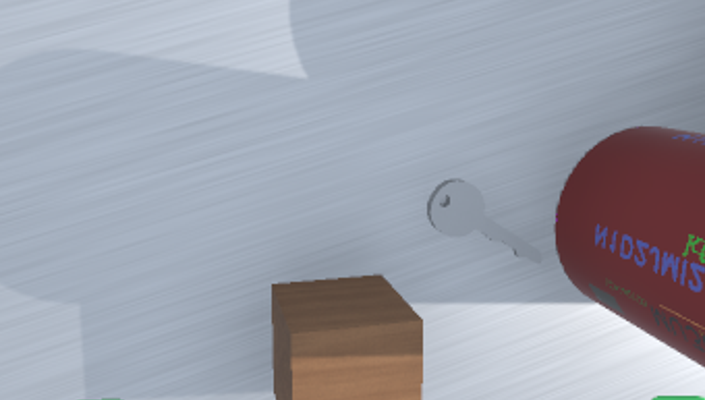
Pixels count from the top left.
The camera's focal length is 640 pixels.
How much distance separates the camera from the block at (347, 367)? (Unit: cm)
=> ~18.0 centimeters.
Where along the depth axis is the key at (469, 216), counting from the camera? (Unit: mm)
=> ~217 millimeters.
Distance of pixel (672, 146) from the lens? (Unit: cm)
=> ~19.7 centimeters.
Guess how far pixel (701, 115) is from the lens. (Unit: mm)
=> ~237 millimeters.
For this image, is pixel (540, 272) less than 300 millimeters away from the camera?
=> Yep.
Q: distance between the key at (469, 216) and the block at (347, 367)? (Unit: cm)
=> ~6.9 centimeters.
